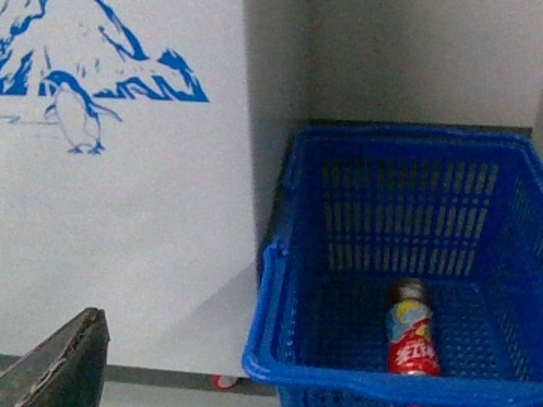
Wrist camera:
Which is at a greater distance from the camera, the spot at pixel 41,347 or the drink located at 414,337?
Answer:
The farther one is the drink located at 414,337.
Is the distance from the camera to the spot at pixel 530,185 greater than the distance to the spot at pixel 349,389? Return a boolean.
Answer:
True
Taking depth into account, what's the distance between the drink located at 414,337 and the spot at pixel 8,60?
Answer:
Just about 55.1 centimetres.
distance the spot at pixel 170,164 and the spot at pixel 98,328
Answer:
Around 48.1 centimetres.
